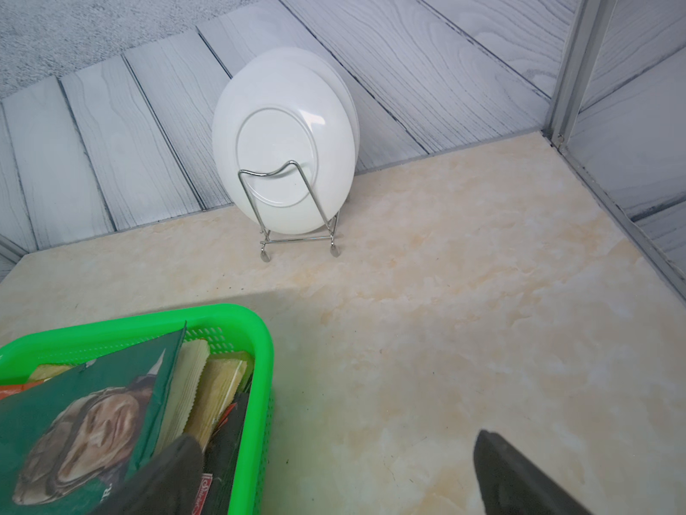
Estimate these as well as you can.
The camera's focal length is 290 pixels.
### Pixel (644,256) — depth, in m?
Looks like 0.314m.

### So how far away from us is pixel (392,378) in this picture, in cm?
It's 29.0cm away.

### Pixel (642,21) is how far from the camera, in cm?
About 35.5cm.

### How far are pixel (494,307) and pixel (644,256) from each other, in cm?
The distance is about 16.8cm.

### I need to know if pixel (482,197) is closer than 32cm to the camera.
No.

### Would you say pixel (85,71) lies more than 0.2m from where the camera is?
Yes.

